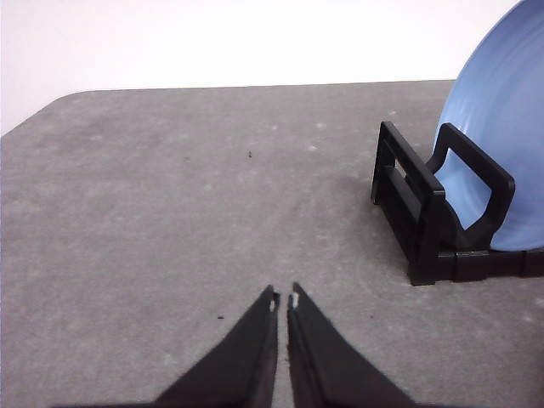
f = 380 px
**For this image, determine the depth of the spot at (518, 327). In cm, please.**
Around 24.9 centimetres.

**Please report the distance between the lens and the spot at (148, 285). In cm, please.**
Around 29.0 centimetres.

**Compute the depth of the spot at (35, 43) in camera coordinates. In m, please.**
Around 0.668 metres.

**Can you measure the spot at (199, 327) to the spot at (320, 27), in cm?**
Around 55.9 centimetres.

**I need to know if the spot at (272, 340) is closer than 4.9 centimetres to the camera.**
No.

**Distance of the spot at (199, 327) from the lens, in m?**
Around 0.256 metres.

